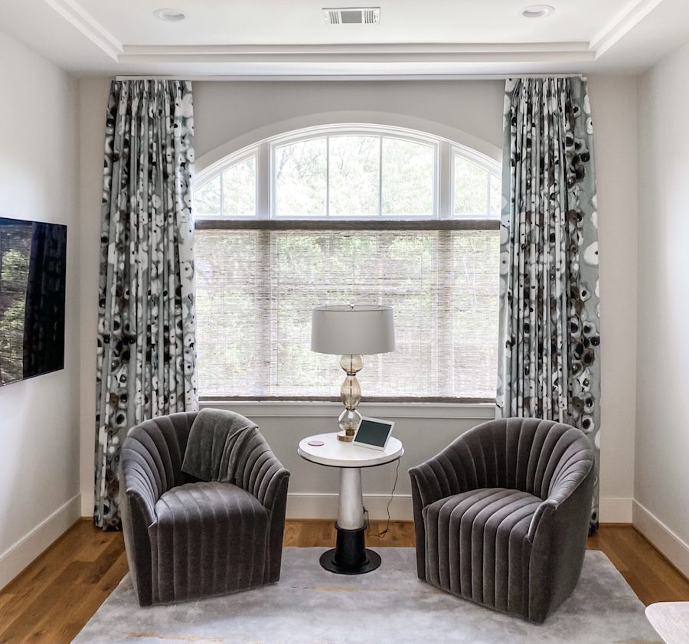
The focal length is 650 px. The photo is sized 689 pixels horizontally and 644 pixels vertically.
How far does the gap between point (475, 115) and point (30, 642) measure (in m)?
3.51

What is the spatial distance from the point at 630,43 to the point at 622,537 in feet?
8.85

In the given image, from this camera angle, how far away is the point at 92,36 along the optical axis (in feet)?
10.5

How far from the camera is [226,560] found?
2.98 meters

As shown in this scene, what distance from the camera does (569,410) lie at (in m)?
3.86

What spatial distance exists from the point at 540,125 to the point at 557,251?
2.45 ft

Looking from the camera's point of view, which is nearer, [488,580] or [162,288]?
[488,580]

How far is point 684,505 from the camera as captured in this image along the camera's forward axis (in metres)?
3.34

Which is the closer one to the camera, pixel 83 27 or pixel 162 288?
pixel 83 27

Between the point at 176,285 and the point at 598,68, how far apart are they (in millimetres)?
2712

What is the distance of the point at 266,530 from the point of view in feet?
10.0

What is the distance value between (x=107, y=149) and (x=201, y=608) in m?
2.58

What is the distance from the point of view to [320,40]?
3404 mm

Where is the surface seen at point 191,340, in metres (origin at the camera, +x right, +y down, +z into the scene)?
(-0.91, 0.11, 3.86)

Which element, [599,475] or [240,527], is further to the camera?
[599,475]

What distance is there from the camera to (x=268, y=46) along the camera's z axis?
3504 mm

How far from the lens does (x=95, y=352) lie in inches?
157

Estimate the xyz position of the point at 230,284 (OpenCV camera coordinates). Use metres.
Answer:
(-0.71, -0.23, 4.04)

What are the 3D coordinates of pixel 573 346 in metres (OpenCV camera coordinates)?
(1.34, 0.14, 3.81)

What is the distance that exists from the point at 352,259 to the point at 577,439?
168 cm

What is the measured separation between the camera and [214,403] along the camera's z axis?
4.02 m
